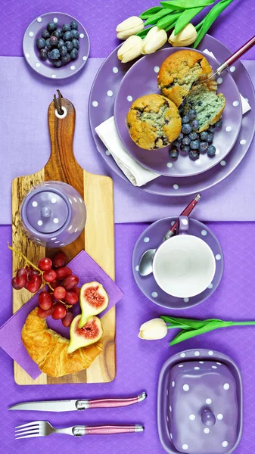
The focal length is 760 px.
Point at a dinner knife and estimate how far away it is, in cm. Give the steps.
Position in the image: (79, 404)
Opposite edges: (9, 408), (145, 398)
Apparent size = sqrt((145 - 9)^2 + (408 - 398)^2) = 136 px
Physical size: about 22.8 cm
Depth = focal length * physical size / apparent size = 760 * 22.8 / 136 = 127.4 cm
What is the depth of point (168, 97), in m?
1.21
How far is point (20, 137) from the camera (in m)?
1.28
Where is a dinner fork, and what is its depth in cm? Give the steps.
Position in the image: (73, 430)
Opposite edges: (15, 430), (144, 428)
Apparent size = sqrt((144 - 15)^2 + (430 - 428)^2) = 129 px
Physical size: about 21.5 cm
Depth = focal length * physical size / apparent size = 760 * 21.5 / 129 = 126.7 cm
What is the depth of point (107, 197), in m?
1.27
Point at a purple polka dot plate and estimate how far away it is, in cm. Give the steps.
Position in the image: (161, 156)
Opposite edges: (120, 83), (226, 153)
Apparent size = sqrt((226 - 120)^2 + (153 - 83)^2) = 127 px
Physical size: about 20.8 cm
Depth = focal length * physical size / apparent size = 760 * 20.8 / 127 = 124.5 cm
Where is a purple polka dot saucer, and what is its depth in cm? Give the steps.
Position in the image: (155, 242)
Opposite edges: (153, 302), (197, 221)
Apparent size = sqrt((197 - 153)^2 + (302 - 221)^2) = 92 px
Physical size: about 15.3 cm
Depth = focal length * physical size / apparent size = 760 * 15.3 / 92 = 126.4 cm
